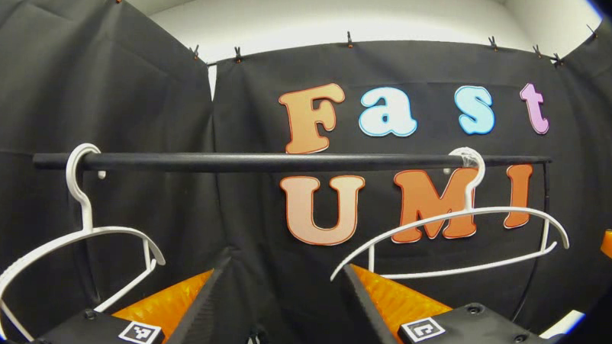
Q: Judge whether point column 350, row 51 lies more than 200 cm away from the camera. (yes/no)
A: no
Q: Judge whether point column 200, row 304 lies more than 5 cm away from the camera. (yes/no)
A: yes
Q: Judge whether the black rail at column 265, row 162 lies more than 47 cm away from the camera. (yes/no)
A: no
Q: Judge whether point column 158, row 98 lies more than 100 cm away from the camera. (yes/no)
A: no
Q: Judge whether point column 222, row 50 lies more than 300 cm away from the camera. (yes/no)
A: no
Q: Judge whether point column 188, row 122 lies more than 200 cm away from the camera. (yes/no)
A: no
